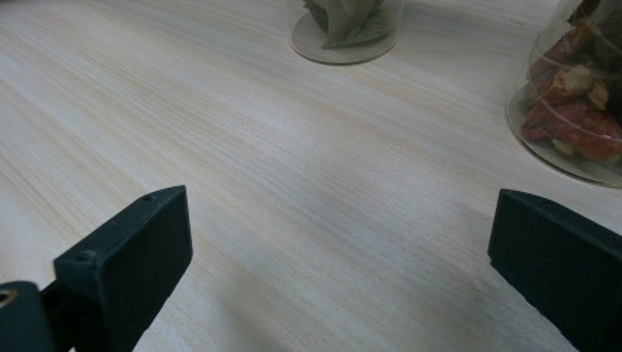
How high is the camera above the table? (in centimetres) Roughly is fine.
11
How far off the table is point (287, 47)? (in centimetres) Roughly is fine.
0
